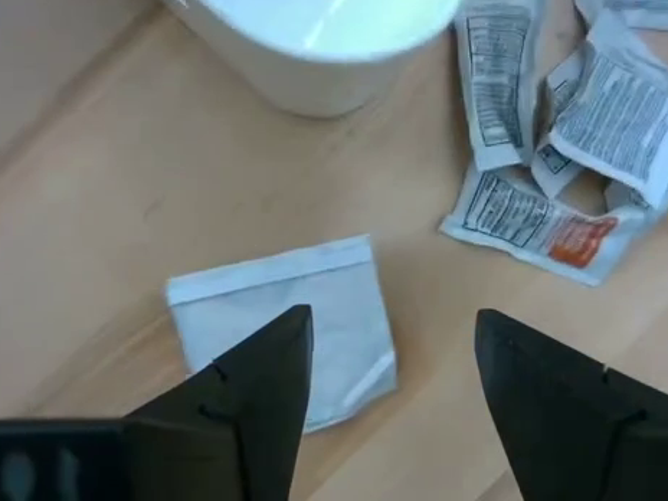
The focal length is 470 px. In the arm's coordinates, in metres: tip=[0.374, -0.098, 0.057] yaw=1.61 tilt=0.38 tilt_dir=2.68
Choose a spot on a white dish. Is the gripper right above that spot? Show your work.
White dish: pixel (317, 25)
Where the gripper would land: (357, 303)
Error right in the image: about -0.022 m
Error up in the image: about 0.052 m
Image right, in the arm's axes = (cos(yaw), sin(yaw)) = (cos(1.61), sin(1.61)) = (-0.039, 0.999)
Image up, in the arm's axes = (-sin(yaw), cos(yaw)) = (-0.999, -0.039)
Move = error right * image right + error up * image up = -0.022 * (-0.039, 0.999) + 0.052 * (-0.999, -0.039) = (-0.051, -0.024) m
New position = tip + move = (0.374, -0.098) + (-0.051, -0.024) = (0.323, -0.122) m
Length of the move = sqrt((-0.051)^2 + (-0.024)^2) = 0.056 m
Lined up (within 0.02 m)? 0.056 >= 0.02, so no
